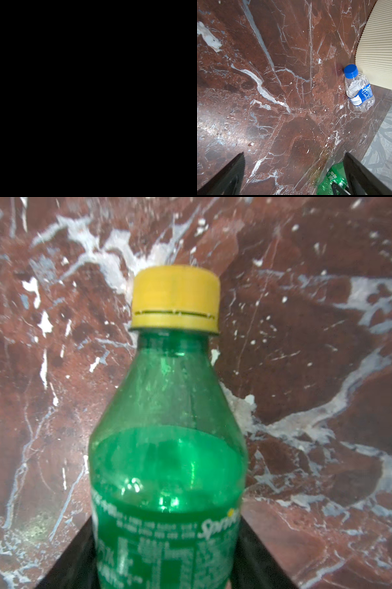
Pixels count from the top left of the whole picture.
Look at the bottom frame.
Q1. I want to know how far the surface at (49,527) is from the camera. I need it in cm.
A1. 14.8 cm.

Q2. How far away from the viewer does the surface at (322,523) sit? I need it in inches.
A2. 5.3 in.

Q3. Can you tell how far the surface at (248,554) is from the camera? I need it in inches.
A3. 2.8 in.

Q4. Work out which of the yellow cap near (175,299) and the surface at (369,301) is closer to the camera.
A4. The yellow cap near (175,299).

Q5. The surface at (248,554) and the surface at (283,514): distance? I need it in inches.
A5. 2.9 in.

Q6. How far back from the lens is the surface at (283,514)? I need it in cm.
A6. 13.5 cm.

